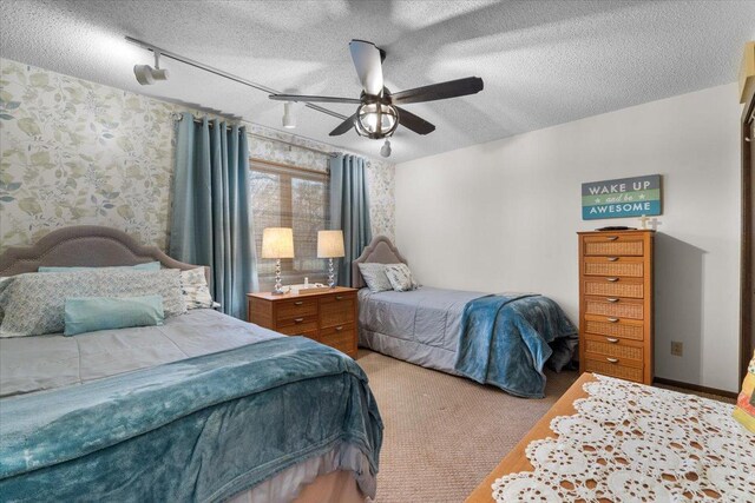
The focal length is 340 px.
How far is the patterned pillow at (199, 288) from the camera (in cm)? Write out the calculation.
Edge pixels: (190, 269), (200, 308)
Real size: about 31.3 cm
Apparent size = sqrt((200 - 190)^2 + (308 - 269)^2) = 40 px
Depth = focal length * real size / apparent size = 340 * 31.3 / 40 = 266.1 cm
